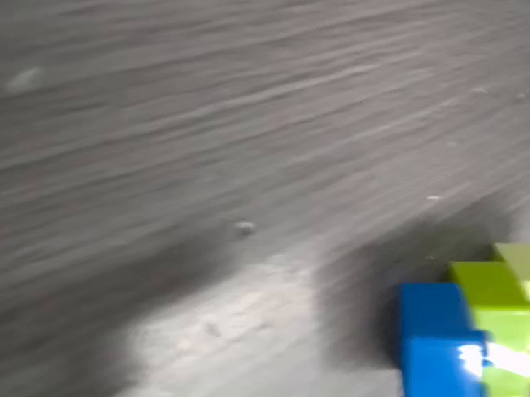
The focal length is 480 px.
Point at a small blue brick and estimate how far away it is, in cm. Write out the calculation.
Position in the image: (438, 337)
Endpoints: (401, 365), (485, 358)
Span in pixels = sqrt((485 - 401)**2 + (365 - 358)**2) = 84 px
Actual span ~ 2.2 cm
Depth = focal length * actual span / span in pixels = 480 * 2.2 / 84 = 12.6 cm
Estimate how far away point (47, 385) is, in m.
0.095
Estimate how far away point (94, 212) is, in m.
0.094
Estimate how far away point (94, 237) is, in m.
0.095
